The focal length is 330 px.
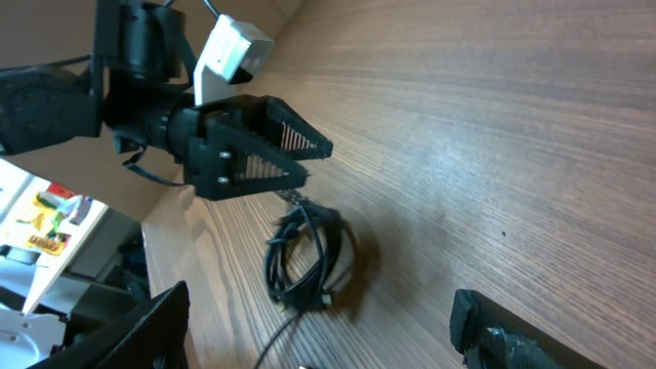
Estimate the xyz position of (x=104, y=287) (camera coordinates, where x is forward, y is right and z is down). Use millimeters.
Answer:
(2238, -1500, 707)

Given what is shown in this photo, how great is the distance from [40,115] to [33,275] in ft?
7.764

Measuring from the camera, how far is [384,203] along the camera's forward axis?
1.201 feet

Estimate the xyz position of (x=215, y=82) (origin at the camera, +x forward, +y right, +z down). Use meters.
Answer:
(0.272, -0.089, -0.083)

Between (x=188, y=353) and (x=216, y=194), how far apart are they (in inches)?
13.45

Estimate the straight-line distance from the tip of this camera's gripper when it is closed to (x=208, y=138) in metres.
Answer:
0.183

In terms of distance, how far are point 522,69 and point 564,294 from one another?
8.71 inches

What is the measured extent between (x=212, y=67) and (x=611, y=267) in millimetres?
312

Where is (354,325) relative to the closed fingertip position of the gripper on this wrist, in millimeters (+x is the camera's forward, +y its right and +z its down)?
(225, 29, 102)

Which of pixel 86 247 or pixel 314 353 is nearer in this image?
pixel 314 353

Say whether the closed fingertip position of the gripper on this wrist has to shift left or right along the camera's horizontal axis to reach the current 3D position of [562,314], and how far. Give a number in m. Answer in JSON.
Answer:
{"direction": "right", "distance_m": 0.158}

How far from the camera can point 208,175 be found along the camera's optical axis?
9.97 inches

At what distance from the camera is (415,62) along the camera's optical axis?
0.448 m

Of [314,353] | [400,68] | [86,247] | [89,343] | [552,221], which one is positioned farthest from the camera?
[86,247]

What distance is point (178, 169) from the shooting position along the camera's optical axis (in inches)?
35.10

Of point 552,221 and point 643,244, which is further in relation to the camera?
point 552,221

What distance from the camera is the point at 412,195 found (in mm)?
347

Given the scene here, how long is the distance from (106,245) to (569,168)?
2502 mm

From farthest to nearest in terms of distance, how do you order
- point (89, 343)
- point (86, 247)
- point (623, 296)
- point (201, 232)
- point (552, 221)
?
point (86, 247) > point (201, 232) > point (552, 221) > point (623, 296) > point (89, 343)

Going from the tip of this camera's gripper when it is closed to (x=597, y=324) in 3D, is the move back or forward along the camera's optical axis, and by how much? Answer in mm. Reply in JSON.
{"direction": "forward", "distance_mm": 111}

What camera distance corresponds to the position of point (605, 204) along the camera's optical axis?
23.2cm

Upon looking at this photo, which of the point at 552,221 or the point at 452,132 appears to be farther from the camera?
the point at 452,132

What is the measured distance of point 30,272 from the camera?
1.955 m

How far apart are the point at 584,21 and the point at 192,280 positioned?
2.049ft

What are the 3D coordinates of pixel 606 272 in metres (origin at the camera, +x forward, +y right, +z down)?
(0.215, 0.184, 0.058)

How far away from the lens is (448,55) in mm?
411

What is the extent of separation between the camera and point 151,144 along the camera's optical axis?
0.985 feet
